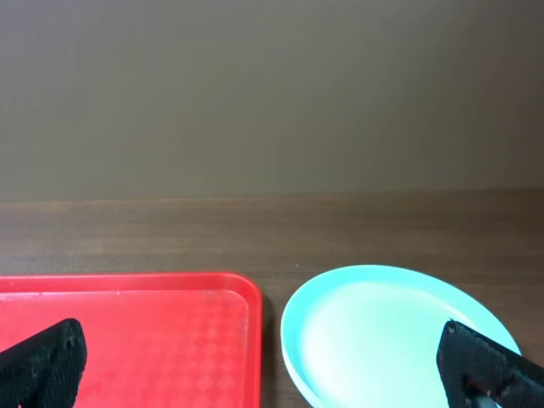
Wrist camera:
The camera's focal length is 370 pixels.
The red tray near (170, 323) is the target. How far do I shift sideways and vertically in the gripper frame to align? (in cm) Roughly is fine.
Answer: 9 cm left, 19 cm down
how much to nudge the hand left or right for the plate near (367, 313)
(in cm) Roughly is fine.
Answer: 10 cm right
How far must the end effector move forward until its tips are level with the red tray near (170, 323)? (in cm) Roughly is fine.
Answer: Around 21 cm
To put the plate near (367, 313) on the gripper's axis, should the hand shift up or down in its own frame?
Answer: Down
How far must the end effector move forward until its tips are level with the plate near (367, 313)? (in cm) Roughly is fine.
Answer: Around 20 cm
